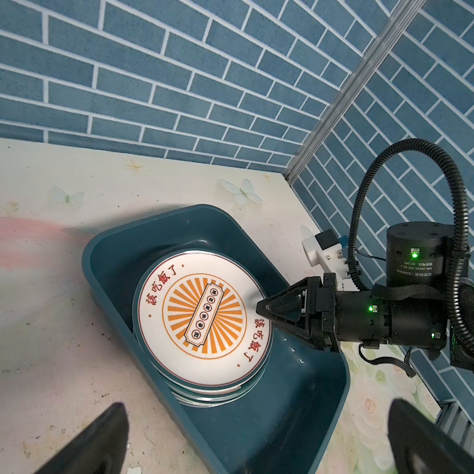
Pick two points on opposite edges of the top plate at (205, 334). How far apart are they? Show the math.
True size ≈ 16.4 cm
Edges: (186, 251), (216, 388)
Size in the image = √((216 − 186)² + (388 − 251)²) = 140 px
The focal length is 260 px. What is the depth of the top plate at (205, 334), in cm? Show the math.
Distance = focal length × true size / size in the image = 260 × 16.4 / 140 = 30.5 cm
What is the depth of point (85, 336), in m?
0.32
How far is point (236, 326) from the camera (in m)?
0.35
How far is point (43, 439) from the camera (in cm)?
25.1
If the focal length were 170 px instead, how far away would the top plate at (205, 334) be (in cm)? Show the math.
Distance = focal length × true size / size in the image = 170 × 16.4 / 140 = 19.9 cm
